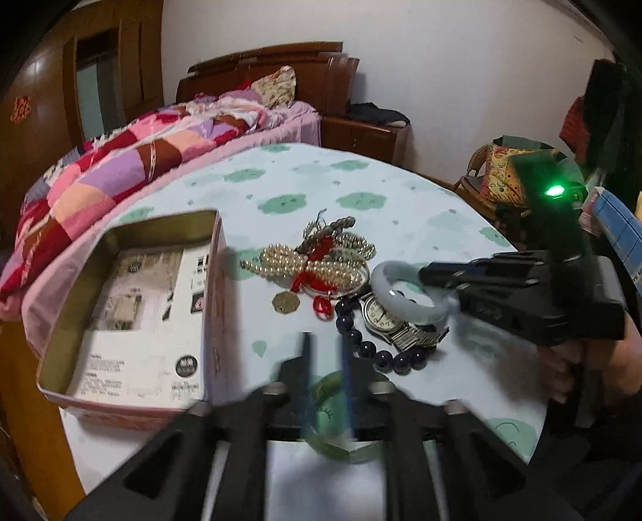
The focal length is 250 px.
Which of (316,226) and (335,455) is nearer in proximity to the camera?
(335,455)

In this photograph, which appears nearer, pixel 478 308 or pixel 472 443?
pixel 472 443

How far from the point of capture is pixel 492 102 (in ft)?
3.545

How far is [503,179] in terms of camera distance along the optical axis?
81.3 cm

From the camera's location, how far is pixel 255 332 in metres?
0.183

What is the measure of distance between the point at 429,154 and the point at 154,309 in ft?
6.395

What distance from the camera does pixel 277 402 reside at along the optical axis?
0.244ft

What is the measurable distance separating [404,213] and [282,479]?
0.316 m

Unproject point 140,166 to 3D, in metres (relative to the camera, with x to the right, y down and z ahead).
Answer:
(-0.665, -0.399, 0.648)

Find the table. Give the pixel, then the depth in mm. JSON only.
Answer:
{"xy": [401, 192], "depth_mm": 346}

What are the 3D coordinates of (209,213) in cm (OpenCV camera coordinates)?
(-11.6, -6.4, 22.6)

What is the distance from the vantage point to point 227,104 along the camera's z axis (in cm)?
115.0

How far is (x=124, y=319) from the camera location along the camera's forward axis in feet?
0.554

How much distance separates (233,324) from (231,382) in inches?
1.95

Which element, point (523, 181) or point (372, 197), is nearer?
point (523, 181)

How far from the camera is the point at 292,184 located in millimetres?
350

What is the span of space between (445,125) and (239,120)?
138.7cm

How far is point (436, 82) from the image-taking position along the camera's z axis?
1186 mm
